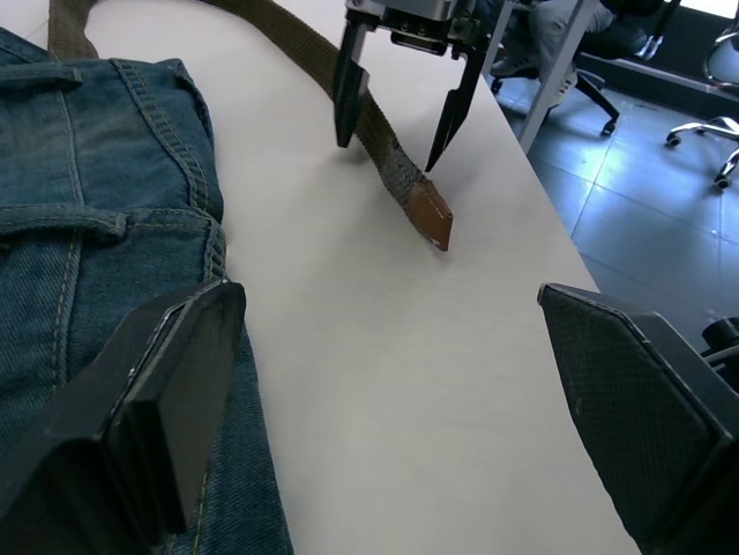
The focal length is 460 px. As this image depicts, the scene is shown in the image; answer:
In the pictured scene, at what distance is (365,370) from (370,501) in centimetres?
5.4

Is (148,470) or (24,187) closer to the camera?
(148,470)

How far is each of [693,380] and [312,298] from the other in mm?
177

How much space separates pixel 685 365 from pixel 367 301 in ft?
0.556

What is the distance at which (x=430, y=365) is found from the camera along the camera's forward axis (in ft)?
0.675

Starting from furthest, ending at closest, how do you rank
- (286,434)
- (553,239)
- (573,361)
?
(553,239) > (286,434) > (573,361)

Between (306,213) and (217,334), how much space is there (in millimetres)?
192

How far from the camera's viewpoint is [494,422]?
19.0cm

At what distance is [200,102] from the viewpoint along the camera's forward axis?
0.299m

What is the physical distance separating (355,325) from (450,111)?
0.501ft

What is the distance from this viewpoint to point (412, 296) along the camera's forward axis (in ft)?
0.770

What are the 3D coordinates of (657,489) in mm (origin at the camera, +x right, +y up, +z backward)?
(42, -31, -65)

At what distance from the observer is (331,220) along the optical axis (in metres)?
0.268

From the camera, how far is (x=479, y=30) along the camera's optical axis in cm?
24.2

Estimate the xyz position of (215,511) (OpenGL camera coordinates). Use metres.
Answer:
(-0.045, -0.070, -0.135)

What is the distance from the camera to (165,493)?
0.064 meters

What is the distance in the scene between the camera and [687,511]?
0.061m

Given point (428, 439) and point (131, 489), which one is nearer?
point (131, 489)

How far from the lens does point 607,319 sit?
0.076m

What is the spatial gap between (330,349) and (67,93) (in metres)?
0.227

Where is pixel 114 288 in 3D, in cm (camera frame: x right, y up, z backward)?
(-10.0, -0.5, -18.2)

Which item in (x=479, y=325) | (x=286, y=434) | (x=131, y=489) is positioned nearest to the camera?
(x=131, y=489)
